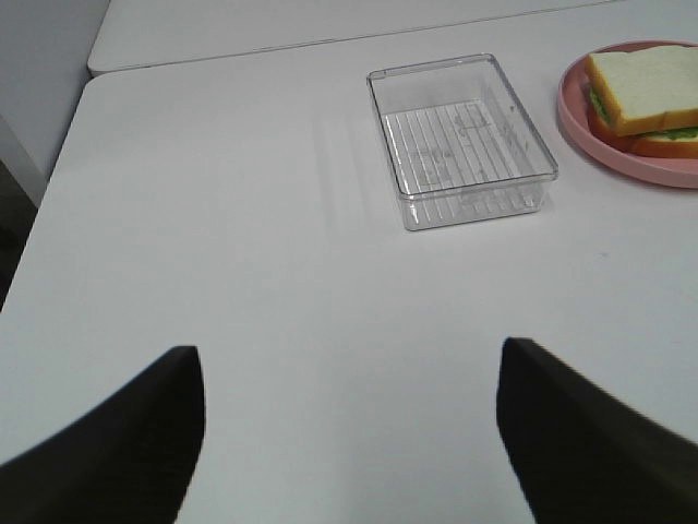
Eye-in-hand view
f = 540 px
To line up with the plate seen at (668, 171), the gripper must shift right.
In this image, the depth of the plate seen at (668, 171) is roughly 0.465 m.
